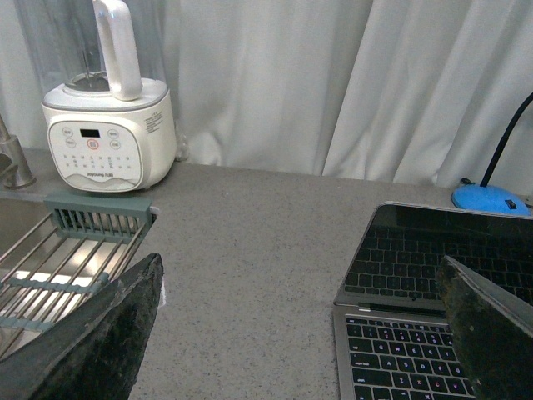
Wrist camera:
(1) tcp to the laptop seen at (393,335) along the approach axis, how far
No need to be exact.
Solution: Around 19 cm
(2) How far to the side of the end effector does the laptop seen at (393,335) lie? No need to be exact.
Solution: Right: 14 cm
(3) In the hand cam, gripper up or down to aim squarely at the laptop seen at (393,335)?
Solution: Down
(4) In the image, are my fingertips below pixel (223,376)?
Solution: No
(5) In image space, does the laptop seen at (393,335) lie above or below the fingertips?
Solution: Below
